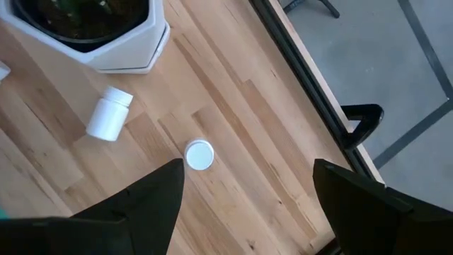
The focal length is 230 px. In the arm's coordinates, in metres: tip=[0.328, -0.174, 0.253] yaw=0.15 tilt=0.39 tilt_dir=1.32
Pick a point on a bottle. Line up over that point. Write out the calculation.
Bottle: at (199, 154)
Going straight down, the gripper lands at: (211, 139)
Offset right in the picture ≈ -0.020 m
Offset up in the picture ≈ -0.014 m
Picture right, in the arm's axes = (cos(yaw), sin(yaw)) = (cos(0.15), sin(0.15)) = (0.989, 0.149)
Picture up, in the arm's axes = (-sin(yaw), cos(yaw)) = (-0.149, 0.989)
Move = offset right × picture right + offset up × picture up = -0.020 × (0.989, 0.149) + (-0.014) × (-0.149, 0.989) = (-0.018, -0.017) m
New position = tip + move = (0.328, -0.174) + (-0.018, -0.017) = (0.310, -0.191) m
Length of the move = √((-0.018)² + (-0.017)²) = 0.025 m
Lined up before moving (within 0.02 m)? 0.025 ≥ 0.02, so no
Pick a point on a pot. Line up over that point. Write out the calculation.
Pot: at (134, 49)
Going straight down, the gripper lands at: (211, 139)
Offset right in the picture ≈ -0.094 m
Offset up in the picture ≈ 0.107 m
Picture right, in the arm's axes = (cos(yaw), sin(yaw)) = (cos(0.15), sin(0.15)) = (0.989, 0.149)
Picture up, in the arm's axes = (-sin(yaw), cos(yaw)) = (-0.149, 0.989)
Move = offset right × picture right + offset up × picture up = -0.094 × (0.989, 0.149) + 0.107 × (-0.149, 0.989) = (-0.109, 0.092) m
New position = tip + move = (0.328, -0.174) + (-0.109, 0.092) = (0.219, -0.082) m
Length of the move = √((-0.109)² + 0.092²) = 0.143 m
Lined up before moving (within 0.02 m)? 0.143 ≥ 0.02, so no
